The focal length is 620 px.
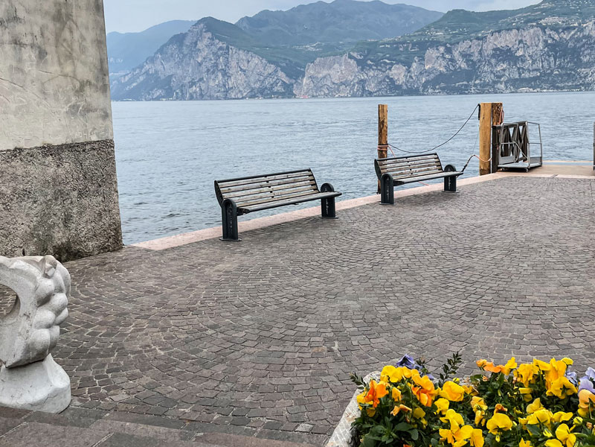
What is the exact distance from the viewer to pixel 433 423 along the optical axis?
223 centimetres

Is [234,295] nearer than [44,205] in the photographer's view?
Yes

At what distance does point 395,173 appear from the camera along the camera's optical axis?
37.0 feet

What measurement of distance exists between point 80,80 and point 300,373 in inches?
187

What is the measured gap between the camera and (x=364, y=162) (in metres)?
35.5

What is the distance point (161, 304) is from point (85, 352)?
1.13 metres

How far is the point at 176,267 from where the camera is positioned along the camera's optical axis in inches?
270

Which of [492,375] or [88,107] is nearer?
[492,375]

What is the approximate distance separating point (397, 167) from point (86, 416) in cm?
866

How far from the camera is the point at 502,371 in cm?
252

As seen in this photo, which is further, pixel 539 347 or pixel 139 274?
pixel 139 274

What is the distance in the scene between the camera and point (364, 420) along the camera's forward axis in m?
2.26

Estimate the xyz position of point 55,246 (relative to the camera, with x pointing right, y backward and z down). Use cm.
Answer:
(-270, -697, 26)

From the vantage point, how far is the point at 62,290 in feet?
11.9

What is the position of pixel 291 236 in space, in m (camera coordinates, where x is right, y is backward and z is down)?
(-0.08, -8.41, 0.18)

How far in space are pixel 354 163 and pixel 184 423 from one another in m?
32.4

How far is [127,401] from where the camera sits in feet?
12.2

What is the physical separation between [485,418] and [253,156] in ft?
130

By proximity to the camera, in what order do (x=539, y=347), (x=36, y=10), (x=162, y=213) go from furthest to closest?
(x=162, y=213), (x=36, y=10), (x=539, y=347)

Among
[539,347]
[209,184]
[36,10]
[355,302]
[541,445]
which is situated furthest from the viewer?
[209,184]

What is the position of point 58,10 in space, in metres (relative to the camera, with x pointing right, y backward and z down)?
(-2.58, -6.75, -2.30)

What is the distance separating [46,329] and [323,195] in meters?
6.26

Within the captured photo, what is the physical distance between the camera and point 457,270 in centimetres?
650
